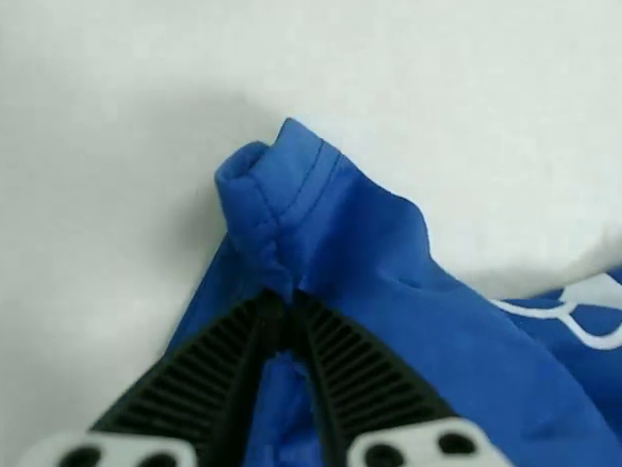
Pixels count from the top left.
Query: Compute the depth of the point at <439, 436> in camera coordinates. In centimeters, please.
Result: Approx. 7.7 centimeters.
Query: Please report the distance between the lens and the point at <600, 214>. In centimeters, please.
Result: Approx. 15.4 centimeters.
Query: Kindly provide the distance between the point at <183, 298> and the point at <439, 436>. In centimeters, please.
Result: Approx. 11.0 centimeters.
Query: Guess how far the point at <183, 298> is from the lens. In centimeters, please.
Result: Approx. 16.3 centimeters.
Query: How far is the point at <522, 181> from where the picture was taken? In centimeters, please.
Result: Approx. 15.1 centimeters.
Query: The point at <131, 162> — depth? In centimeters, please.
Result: Approx. 15.0 centimeters.
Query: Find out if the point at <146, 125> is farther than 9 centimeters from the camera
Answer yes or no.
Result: Yes.
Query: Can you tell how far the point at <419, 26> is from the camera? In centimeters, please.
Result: Approx. 13.9 centimeters.
